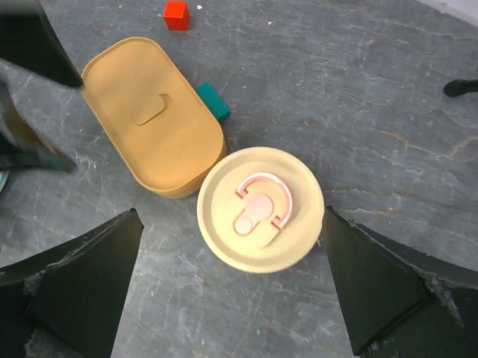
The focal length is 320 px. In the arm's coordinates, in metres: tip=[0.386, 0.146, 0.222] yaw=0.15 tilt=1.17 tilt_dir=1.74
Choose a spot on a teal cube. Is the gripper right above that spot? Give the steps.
Teal cube: pixel (221, 107)
Spot straight below the gripper: (241, 243)
Offset right in the image ≈ -0.024 m
Offset up in the image ≈ 0.160 m
Image right, in the arm's axes = (cos(yaw), sin(yaw)) = (cos(0.15), sin(0.15)) = (0.989, 0.149)
Image up, in the arm's axes = (-sin(yaw), cos(yaw)) = (-0.149, 0.989)
Move = offset right × image right + offset up × image up = -0.024 × (0.989, 0.149) + 0.160 × (-0.149, 0.989) = (-0.048, 0.155) m
Target = tip + move = (0.386, 0.146) + (-0.048, 0.155) = (0.338, 0.301) m
Distance to move = √((-0.048)² + 0.155²) = 0.162 m
Lined up (within 0.02 m)? 0.162 ≥ 0.02, so no
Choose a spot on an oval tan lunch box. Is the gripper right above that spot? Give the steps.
Oval tan lunch box: pixel (160, 124)
Spot straight below the gripper: (241, 243)
Offset right in the image ≈ -0.087 m
Offset up in the image ≈ 0.126 m
Image right, in the arm's axes = (cos(yaw), sin(yaw)) = (cos(0.15), sin(0.15)) = (0.989, 0.149)
Image up, in the arm's axes = (-sin(yaw), cos(yaw)) = (-0.149, 0.989)
Move = offset right × image right + offset up × image up = -0.087 × (0.989, 0.149) + 0.126 × (-0.149, 0.989) = (-0.105, 0.112) m
Target = tip + move = (0.386, 0.146) + (-0.105, 0.112) = (0.281, 0.258) m
Distance to move = √((-0.105)² + 0.112²) = 0.154 m
Lined up (within 0.02 m)? 0.154 ≥ 0.02, so no
